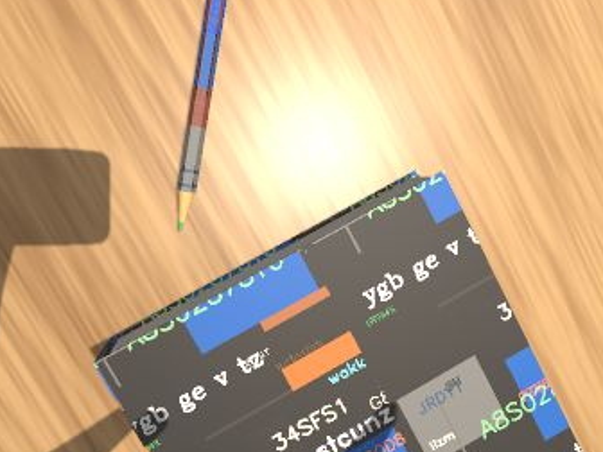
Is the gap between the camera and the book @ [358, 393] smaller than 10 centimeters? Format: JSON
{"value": false}
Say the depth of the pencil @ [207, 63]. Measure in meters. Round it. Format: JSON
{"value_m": 0.22}
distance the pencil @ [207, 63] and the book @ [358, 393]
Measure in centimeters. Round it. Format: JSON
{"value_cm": 13}
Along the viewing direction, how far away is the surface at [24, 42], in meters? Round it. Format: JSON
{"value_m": 0.22}
